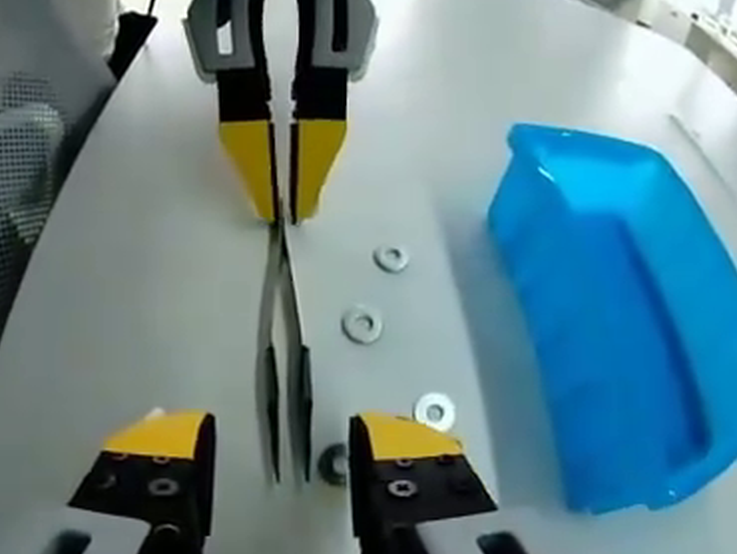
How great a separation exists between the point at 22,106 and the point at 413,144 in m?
0.24

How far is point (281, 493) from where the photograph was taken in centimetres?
12.4

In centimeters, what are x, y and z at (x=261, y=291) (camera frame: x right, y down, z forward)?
(-4.3, 0.6, 16.6)

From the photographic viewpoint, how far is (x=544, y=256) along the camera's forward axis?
165mm

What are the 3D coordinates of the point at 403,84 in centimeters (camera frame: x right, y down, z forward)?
(2.9, -13.8, 28.4)

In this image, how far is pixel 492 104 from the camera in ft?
0.95

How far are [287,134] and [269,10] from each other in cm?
21.4

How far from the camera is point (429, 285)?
0.18 metres

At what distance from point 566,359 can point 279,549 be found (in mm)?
121

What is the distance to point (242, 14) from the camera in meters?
0.14

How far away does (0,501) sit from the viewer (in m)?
0.09

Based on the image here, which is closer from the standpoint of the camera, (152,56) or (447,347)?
(447,347)

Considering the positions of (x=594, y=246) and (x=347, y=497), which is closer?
(x=347, y=497)

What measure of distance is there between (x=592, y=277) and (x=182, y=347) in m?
0.15

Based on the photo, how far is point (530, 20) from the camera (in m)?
0.47

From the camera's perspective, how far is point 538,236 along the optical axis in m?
0.17

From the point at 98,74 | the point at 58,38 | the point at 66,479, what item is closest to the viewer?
the point at 66,479

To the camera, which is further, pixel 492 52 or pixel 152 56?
pixel 492 52

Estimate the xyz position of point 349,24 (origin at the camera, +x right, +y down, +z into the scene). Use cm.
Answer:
(-0.4, -10.1, 14.9)

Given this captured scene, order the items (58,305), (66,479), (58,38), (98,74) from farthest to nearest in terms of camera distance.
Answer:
(98,74)
(58,38)
(58,305)
(66,479)

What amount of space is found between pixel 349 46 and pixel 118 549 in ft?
0.58

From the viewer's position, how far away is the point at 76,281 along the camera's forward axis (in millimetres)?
148

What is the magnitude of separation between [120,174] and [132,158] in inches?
0.54
